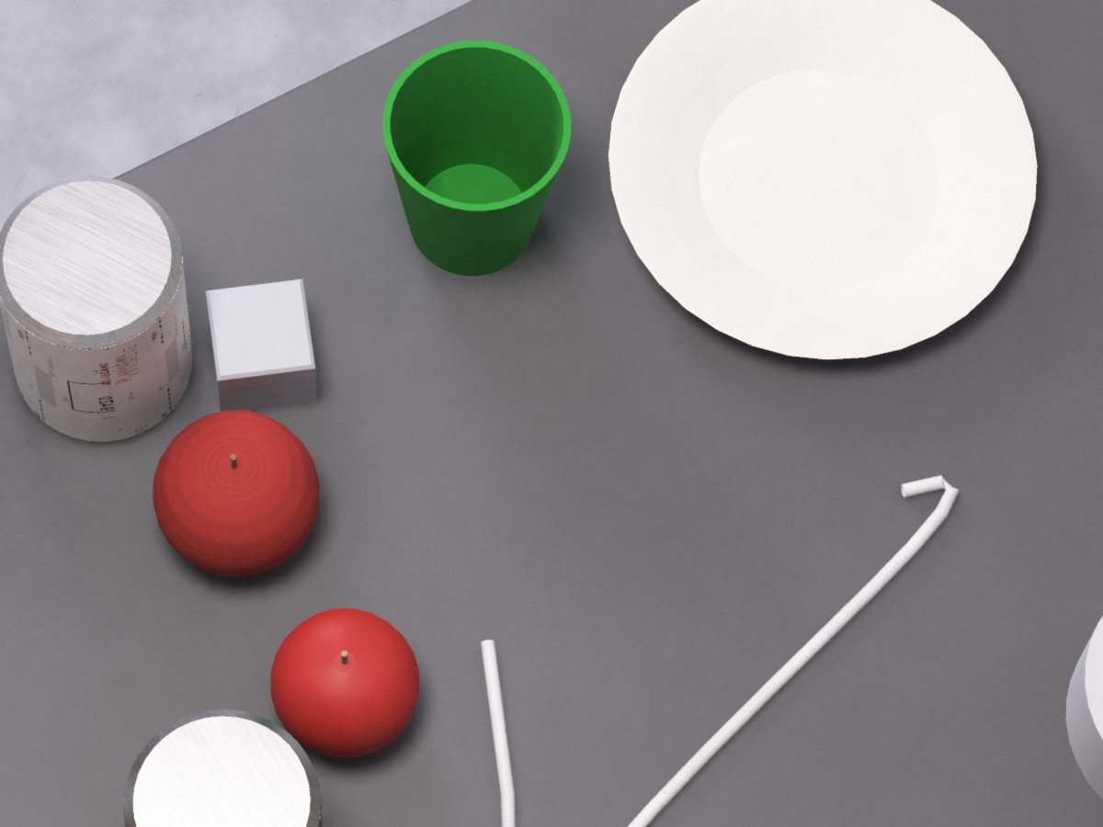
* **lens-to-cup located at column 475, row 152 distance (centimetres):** 173
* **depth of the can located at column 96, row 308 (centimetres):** 160
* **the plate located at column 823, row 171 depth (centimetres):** 175
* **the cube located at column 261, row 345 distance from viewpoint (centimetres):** 167
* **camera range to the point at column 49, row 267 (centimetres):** 160
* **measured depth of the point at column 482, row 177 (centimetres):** 174
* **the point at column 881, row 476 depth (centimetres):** 170
